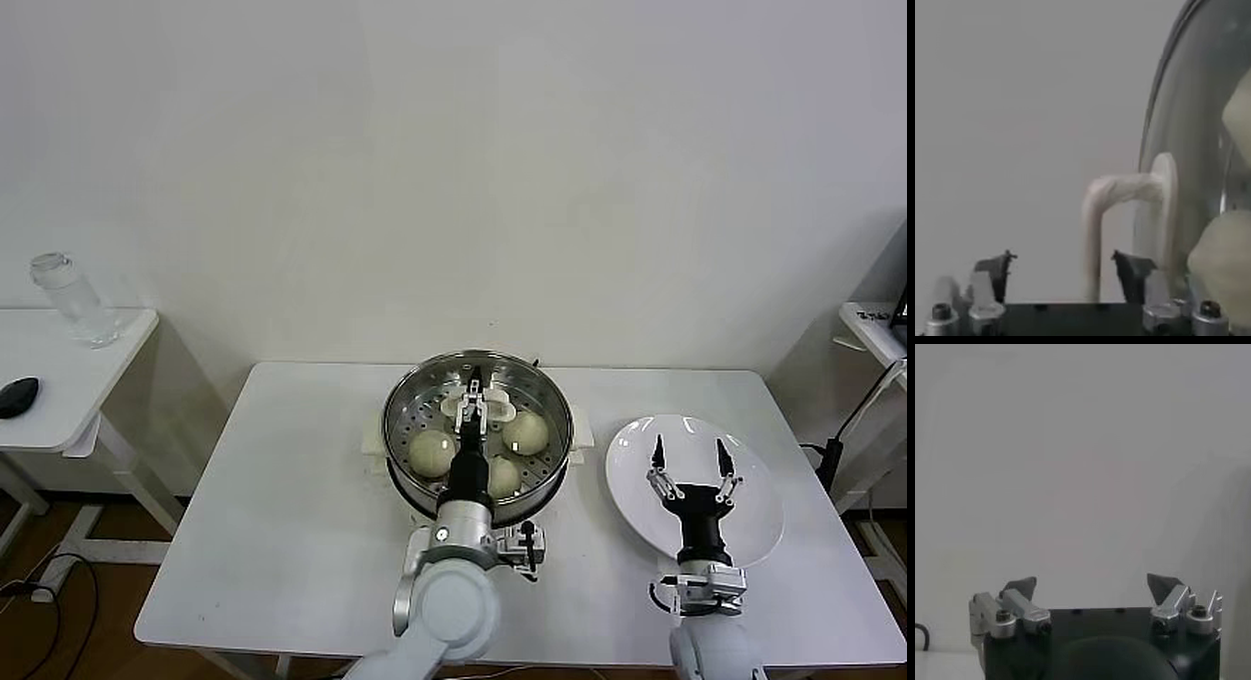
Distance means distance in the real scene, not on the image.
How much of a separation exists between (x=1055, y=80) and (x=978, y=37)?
11.0 centimetres

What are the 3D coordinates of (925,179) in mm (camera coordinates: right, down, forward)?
(-198, 15, 491)

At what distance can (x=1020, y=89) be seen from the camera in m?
0.508

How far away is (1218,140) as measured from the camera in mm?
301

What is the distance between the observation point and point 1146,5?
1.719ft

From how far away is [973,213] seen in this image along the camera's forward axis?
50.2cm

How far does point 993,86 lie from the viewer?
50.3 centimetres

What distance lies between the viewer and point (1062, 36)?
51.2 centimetres

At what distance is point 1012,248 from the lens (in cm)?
51.1

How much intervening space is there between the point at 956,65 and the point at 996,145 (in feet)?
0.364

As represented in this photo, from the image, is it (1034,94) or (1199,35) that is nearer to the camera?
(1199,35)

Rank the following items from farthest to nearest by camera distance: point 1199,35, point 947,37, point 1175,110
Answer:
point 947,37 → point 1175,110 → point 1199,35

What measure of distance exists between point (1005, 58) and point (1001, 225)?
21.0 cm

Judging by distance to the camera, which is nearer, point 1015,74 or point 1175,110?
point 1175,110

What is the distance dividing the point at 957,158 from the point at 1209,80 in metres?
0.332

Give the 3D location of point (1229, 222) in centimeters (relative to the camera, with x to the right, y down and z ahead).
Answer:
(9.5, 3.6, 27.7)

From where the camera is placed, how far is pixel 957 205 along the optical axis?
49.8 cm

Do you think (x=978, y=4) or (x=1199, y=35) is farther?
(x=978, y=4)

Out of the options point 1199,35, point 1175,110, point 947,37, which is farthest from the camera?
point 947,37

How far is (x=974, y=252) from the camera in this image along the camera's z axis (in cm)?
50.2

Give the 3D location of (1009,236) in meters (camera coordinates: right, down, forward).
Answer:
(-0.094, 0.087, 0.510)

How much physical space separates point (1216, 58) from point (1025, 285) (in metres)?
0.370

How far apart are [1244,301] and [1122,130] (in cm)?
30.5
